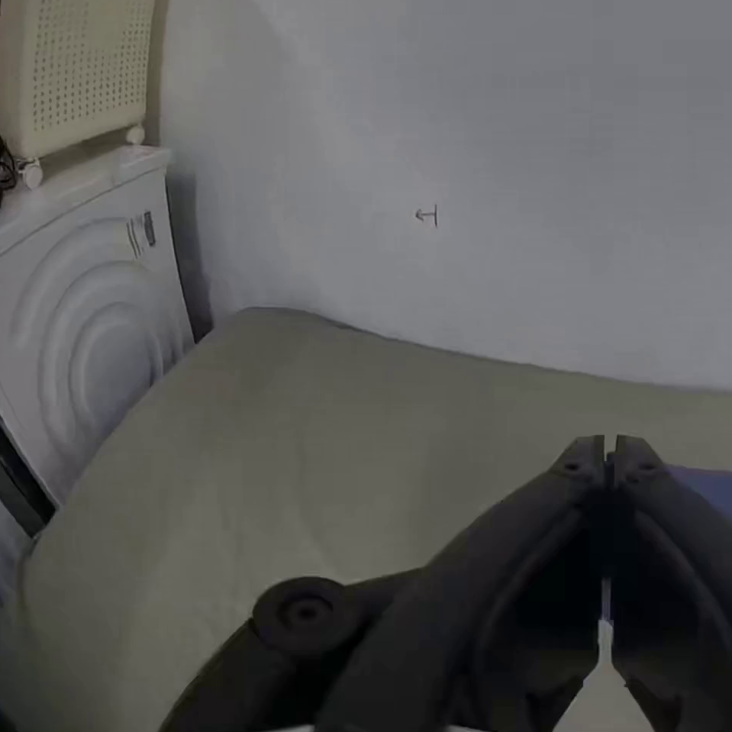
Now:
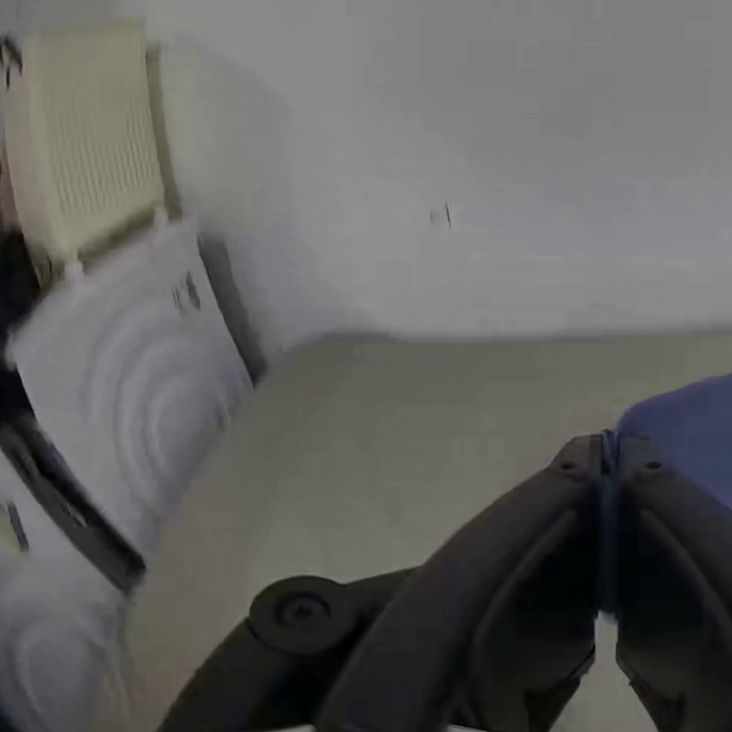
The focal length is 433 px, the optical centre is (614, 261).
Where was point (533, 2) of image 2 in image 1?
[581, 11]
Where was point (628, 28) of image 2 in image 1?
[675, 66]
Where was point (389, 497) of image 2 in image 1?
[319, 520]
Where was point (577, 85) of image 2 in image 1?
[605, 112]
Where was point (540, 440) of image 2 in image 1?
[487, 487]
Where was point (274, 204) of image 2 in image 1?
[252, 155]
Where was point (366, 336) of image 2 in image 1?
[320, 320]
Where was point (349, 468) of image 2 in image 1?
[280, 476]
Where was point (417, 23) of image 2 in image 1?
[450, 0]
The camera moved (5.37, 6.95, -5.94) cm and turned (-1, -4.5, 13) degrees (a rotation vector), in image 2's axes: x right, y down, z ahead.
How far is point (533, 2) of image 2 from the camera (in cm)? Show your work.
In image 1: (581, 11)
Lens distortion: too large to triangulate
Estimated depth ~ 71.3 cm
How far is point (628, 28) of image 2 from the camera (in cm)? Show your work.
In image 1: (675, 66)
Lens distortion: too large to triangulate
Estimated depth ~ 75.2 cm
